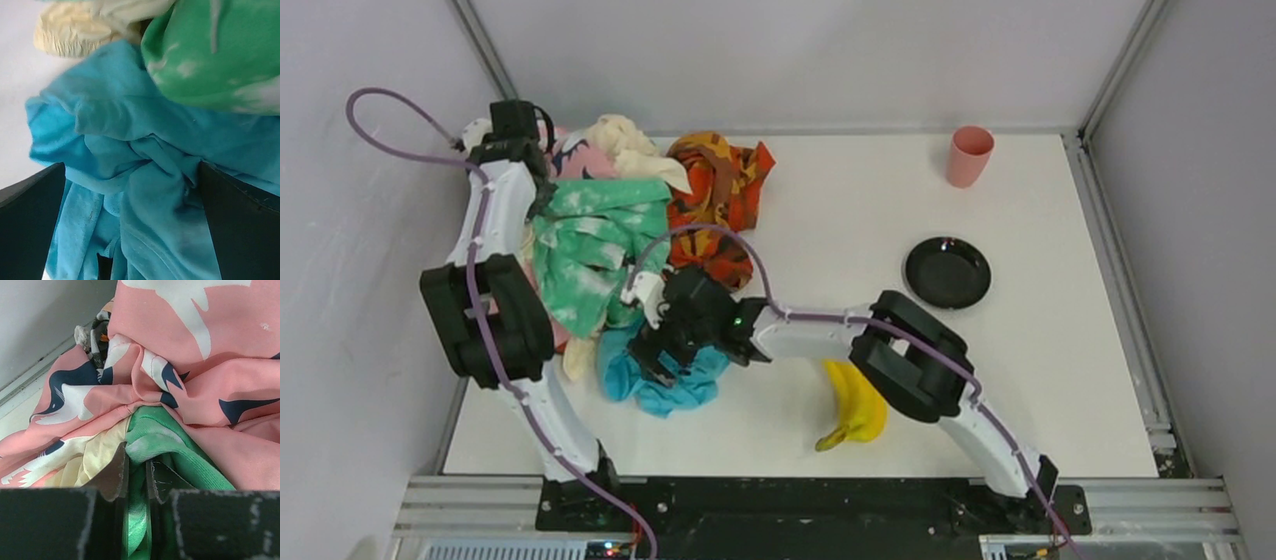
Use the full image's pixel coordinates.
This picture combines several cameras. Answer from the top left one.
Query: Is the camera closer to the turquoise cloth near column 118, row 146 than to the point at column 8, row 178?
[1] Yes
[2] No
Result: [1]
Query: For my depth test, please say which of the point at column 81, row 267 and the point at column 219, row 139 is the farther object.
[1] the point at column 81, row 267
[2] the point at column 219, row 139
Result: [1]
Query: how far is it the turquoise cloth near column 118, row 146 to the point at column 72, row 239
[1] 10 mm
[2] 38 mm
[3] 20 mm
[4] 73 mm
Result: [4]
